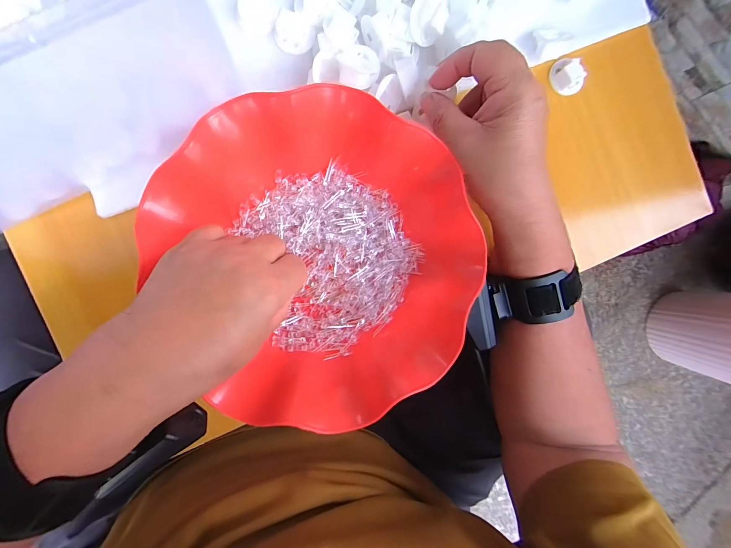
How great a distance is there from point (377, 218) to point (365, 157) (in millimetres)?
50

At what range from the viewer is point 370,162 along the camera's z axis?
9.74 inches

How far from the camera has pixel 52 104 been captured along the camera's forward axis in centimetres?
21.7

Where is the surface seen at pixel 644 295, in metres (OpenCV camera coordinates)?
(0.761, 0.059, 0.846)

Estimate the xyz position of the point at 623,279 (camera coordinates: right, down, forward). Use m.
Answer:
(0.700, 0.014, 0.843)

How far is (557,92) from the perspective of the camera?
289 mm

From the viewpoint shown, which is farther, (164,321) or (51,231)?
(51,231)

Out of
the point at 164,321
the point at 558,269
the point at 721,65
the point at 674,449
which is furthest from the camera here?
the point at 674,449

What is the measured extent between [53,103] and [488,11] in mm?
334

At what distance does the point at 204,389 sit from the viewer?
0.538 ft

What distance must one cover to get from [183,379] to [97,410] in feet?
0.11

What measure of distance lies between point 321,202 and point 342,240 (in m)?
0.04

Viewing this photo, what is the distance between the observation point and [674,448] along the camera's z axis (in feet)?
2.71

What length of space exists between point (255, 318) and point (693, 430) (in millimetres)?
1211

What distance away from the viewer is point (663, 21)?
2.223 ft

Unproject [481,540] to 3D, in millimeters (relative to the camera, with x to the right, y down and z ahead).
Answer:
(83, 191, 222)

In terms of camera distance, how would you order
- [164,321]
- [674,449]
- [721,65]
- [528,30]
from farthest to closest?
1. [674,449]
2. [721,65]
3. [528,30]
4. [164,321]

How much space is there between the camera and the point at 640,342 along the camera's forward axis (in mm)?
833

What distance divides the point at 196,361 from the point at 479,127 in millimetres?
219

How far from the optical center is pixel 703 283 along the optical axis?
33.07 inches

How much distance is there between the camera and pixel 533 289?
0.723 ft

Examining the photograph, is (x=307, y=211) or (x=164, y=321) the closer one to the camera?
(x=164, y=321)

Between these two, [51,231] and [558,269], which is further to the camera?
[51,231]
